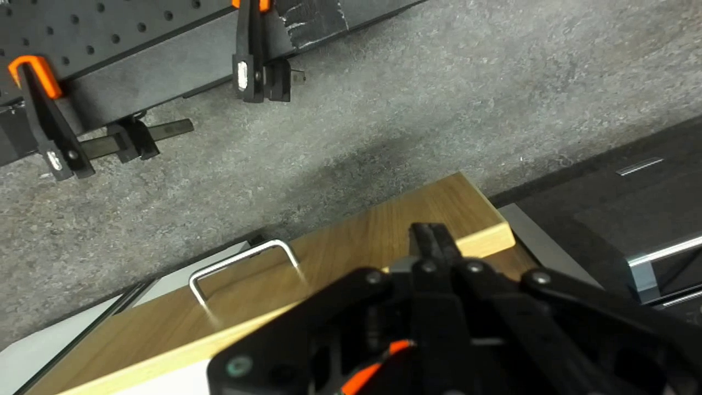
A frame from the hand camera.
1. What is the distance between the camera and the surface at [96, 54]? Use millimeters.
Approximately 337 mm.
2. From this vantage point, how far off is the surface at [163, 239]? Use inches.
Approximately 48.1 in.
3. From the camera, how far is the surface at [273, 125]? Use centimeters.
Approximately 109.7 cm.
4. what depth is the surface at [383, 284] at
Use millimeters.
Approximately 118 mm.
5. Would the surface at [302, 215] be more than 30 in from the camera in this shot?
Yes.
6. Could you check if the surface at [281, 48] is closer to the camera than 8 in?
No.
